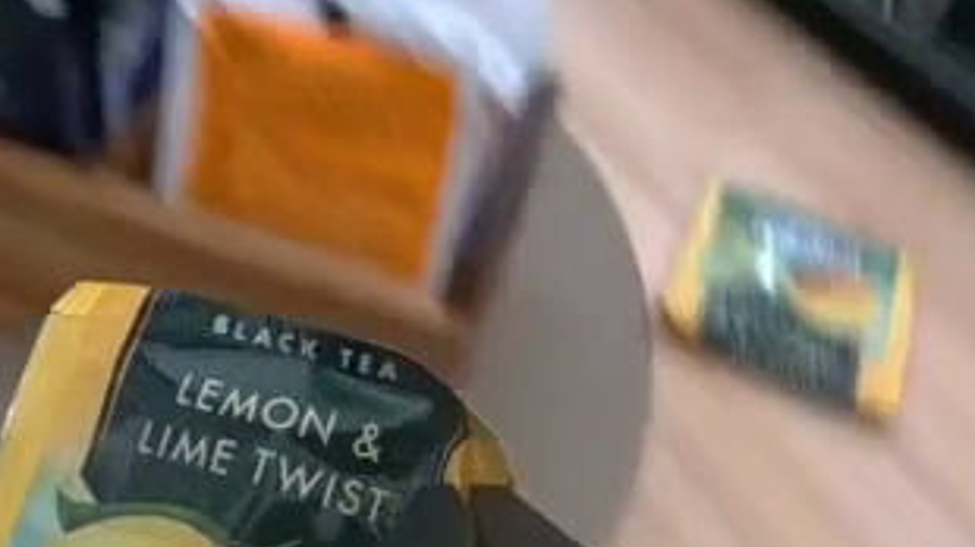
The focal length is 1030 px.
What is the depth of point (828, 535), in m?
0.234
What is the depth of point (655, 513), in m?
0.230
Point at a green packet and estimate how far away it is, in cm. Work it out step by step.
Pixel: (787, 290)
Edge pixels: (683, 252), (907, 344)
Size in pixels = sqrt((907 - 683)**2 + (344 - 252)**2) = 242 px
True size ~ 6.5 cm
Depth = focal length * true size / size in pixels = 1030 * 6.5 / 242 = 27.7 cm
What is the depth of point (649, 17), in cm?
39.7
